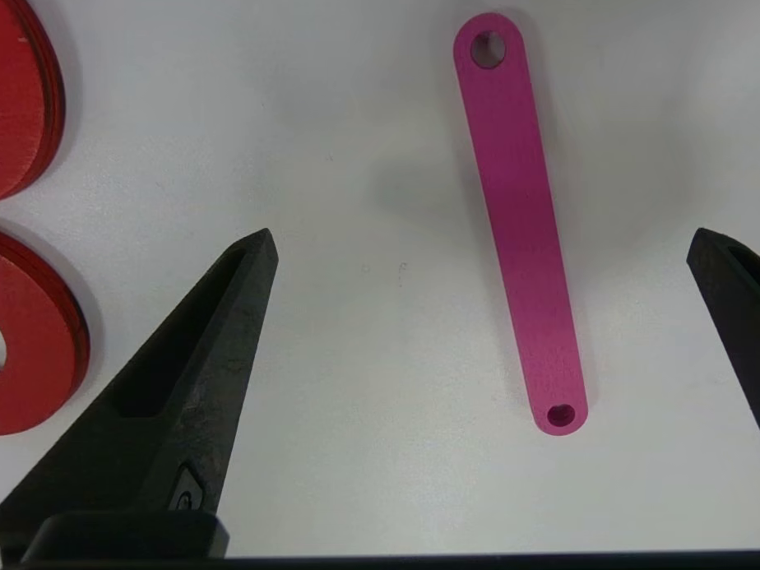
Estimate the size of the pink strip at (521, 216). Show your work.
Actual span ≈ 12.8 cm
Opposite edges: (481, 15), (565, 434)
Apparent span = sqrt((565 - 481)^2 + (434 - 15)^2) = 427 px
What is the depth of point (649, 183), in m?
0.151
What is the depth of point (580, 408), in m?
0.171
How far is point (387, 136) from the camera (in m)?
0.146
